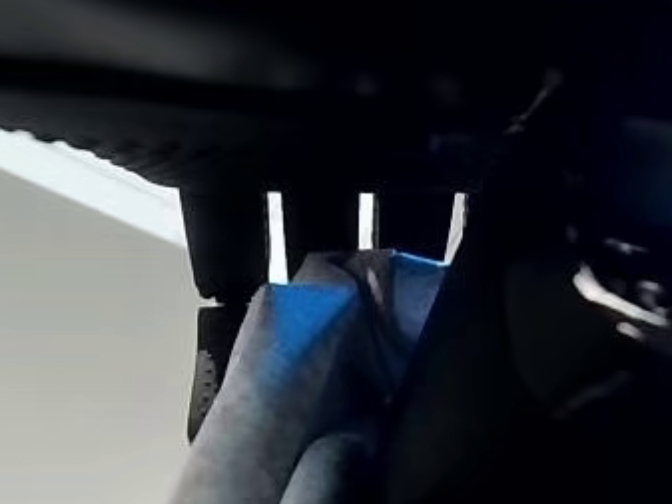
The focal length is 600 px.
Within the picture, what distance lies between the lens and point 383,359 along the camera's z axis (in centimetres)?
8.7

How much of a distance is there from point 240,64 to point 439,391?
39mm

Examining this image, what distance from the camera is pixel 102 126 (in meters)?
0.069

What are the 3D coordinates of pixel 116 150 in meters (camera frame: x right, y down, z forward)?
(-0.025, -0.012, 0.074)

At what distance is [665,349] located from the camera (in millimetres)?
49

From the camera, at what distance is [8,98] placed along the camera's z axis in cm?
6.5

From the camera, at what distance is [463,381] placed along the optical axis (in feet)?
0.202

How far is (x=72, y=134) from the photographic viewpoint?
0.071 metres

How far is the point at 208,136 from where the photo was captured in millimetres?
70

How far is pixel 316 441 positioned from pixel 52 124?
4.9 centimetres

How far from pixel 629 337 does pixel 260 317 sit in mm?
54

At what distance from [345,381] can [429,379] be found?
2.0 cm

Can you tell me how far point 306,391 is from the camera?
0.080m

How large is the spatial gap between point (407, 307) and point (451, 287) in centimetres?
2.8

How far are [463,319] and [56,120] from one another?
0.048 m

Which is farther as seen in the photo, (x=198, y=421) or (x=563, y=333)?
(x=198, y=421)

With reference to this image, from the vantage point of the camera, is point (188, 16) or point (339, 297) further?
point (339, 297)

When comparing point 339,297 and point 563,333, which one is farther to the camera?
point 339,297

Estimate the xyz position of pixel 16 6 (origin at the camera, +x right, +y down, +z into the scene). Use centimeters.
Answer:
(-2.8, -2.1, 5.8)

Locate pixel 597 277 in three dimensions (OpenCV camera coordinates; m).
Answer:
(0.024, 0.002, 0.055)

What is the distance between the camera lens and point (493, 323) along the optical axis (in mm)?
59
